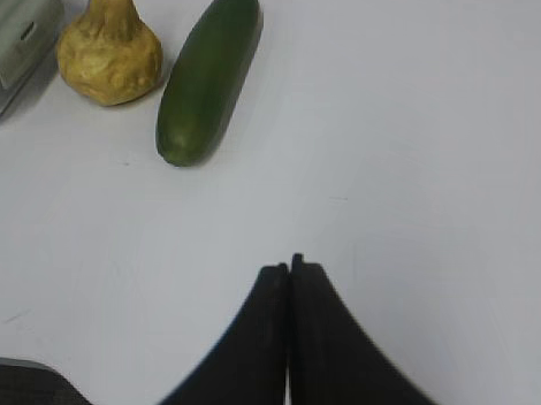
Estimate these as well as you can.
Operator: What distance separates the spot at <230, 367> from the camera, in centimetres?
Robot: 8.1 centimetres
Operator: Looking at this photo, what's the depth of the spot at <431, 4>, in centimetres?
Robot: 49.8 centimetres
Operator: Roughly how far is the spot at <515, 160> from the spot at <446, 144> in the actual scene, in centimetres?
Robot: 5.0 centimetres
Operator: What's the distance from my viewpoint to the spot at <515, 160>, in centimetres?
Robot: 40.5 centimetres
Operator: How far is it from the spot at <431, 4> over to the spot at <76, 229>, in centimetres?
Robot: 35.4 centimetres
Operator: Camera-to-spot at <446, 144> range, in centimetres?
Robot: 41.4 centimetres
Operator: How far is the spot at <507, 207> from where the picture was taken, in centimetres?
Robot: 38.4 centimetres
